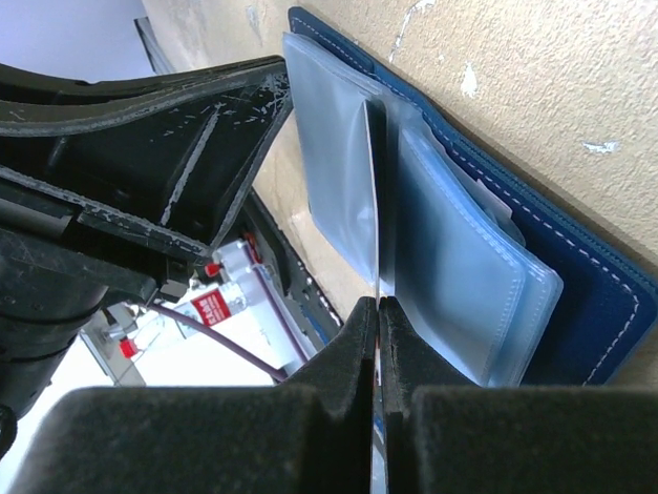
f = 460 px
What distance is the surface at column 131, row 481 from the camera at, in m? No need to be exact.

Estimated at 0.03 m.

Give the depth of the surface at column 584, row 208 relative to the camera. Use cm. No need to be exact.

Roughly 9 cm from the viewpoint.

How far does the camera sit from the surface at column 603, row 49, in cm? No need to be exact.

Roughly 7 cm.

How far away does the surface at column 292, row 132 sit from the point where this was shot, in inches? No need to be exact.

That's 10 in.

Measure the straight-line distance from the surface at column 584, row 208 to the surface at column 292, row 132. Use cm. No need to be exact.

I get 18 cm.

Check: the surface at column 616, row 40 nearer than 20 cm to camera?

yes

